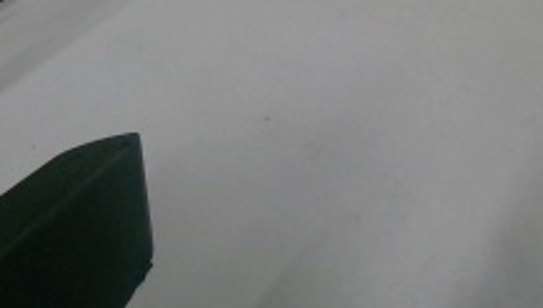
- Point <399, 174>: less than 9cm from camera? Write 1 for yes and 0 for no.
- 0
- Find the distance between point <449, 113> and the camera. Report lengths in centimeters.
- Around 15.9cm
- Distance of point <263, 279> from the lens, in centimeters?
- Around 13.4cm
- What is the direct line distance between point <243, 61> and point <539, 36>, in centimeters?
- Around 10.2cm
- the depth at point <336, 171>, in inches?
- Around 5.9in
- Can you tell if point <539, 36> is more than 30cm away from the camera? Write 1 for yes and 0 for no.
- 0
